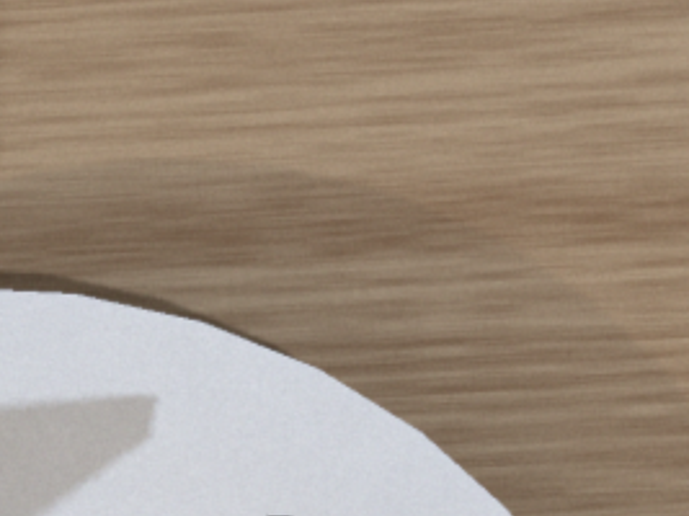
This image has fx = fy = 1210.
So is the point at column 602, row 207 further from the camera than 10 cm, would you say?

yes

what depth is the point at column 223, row 372 at

19.7 cm

What is the true 3D distance from the point at column 602, row 207 to the point at column 223, row 372?

7.4 cm

